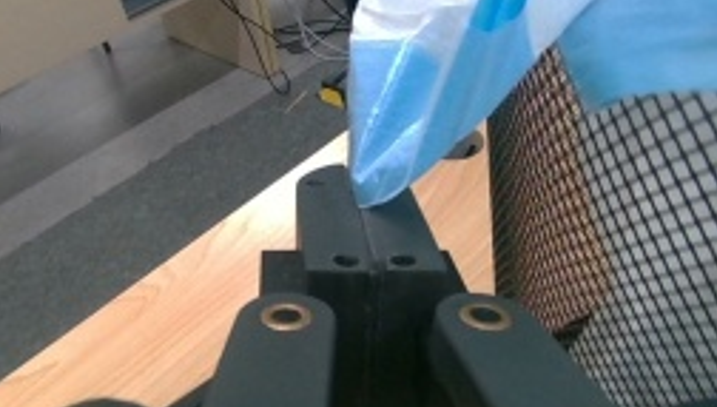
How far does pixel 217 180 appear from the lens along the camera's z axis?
1459mm

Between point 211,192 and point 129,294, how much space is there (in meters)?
1.032

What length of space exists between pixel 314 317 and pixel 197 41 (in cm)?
206.3

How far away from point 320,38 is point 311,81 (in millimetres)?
259

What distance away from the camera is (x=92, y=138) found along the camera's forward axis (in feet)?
5.437

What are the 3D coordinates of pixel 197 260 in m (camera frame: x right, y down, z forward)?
(-0.117, 0.041, 0.438)

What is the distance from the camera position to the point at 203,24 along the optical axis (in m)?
1.918

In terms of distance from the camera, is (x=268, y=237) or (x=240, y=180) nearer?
(x=268, y=237)

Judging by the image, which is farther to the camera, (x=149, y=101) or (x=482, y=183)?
(x=149, y=101)

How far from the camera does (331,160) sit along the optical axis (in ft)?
1.679

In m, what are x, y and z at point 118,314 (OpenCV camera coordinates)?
(-0.164, 0.076, 0.405)

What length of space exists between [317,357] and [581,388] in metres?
0.026

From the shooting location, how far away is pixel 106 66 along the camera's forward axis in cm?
197.6

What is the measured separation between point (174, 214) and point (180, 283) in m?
1.000

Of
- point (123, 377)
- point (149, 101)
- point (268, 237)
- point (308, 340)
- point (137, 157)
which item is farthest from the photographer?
point (149, 101)

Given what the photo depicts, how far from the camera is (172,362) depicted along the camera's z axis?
0.374m

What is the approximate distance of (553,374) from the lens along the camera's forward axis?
0.215 feet

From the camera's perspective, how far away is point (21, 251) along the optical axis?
1.329 m

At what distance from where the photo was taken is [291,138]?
5.142 ft

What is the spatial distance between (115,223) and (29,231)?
0.214 meters

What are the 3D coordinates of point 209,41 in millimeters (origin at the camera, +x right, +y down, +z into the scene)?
(-484, -525, 1938)

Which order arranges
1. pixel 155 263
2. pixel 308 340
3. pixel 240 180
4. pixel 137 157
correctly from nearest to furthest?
pixel 308 340 < pixel 155 263 < pixel 240 180 < pixel 137 157
